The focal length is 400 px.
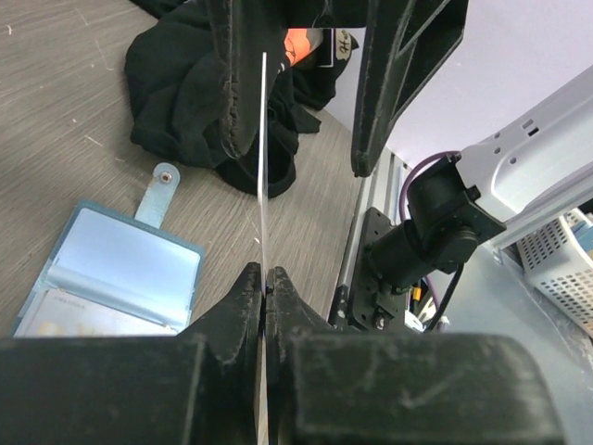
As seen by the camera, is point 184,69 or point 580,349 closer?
point 184,69

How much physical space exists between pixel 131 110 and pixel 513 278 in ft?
2.199

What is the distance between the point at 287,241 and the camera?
41.4 cm

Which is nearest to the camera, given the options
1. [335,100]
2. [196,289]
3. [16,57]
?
[196,289]

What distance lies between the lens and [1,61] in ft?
1.048

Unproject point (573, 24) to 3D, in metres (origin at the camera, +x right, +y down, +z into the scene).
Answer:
(0.367, -0.263, 0.555)

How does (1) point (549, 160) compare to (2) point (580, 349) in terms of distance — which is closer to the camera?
(1) point (549, 160)

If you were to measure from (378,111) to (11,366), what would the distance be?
0.384ft

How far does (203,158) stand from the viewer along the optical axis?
336 mm

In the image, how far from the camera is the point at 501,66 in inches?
23.75

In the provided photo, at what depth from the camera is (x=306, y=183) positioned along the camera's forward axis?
1.639 feet

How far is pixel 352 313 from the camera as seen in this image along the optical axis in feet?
1.298

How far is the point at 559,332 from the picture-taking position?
0.707 meters

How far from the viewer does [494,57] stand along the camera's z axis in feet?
1.967

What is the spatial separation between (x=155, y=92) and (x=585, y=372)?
2.533ft

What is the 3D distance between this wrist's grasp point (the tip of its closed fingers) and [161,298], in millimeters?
158

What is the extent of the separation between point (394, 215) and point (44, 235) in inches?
17.88

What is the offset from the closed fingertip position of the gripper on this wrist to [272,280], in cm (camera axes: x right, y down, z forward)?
(0.5, -0.1, -2.7)

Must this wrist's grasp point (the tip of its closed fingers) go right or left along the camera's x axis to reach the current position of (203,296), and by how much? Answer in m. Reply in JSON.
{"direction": "left", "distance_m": 0.061}

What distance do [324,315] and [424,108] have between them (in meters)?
0.435

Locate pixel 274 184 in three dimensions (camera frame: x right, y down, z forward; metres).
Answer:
(-0.023, -0.039, 0.413)

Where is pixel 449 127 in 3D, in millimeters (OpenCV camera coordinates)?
(252, -157, 678)

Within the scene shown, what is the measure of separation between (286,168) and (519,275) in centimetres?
54.0

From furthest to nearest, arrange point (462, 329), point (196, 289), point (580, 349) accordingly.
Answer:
point (580, 349) → point (462, 329) → point (196, 289)

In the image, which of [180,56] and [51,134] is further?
[180,56]

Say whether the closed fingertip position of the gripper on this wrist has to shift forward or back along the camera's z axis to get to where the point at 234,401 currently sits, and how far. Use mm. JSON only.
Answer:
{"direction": "back", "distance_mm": 98}

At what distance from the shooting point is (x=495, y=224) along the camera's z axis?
14.66 inches
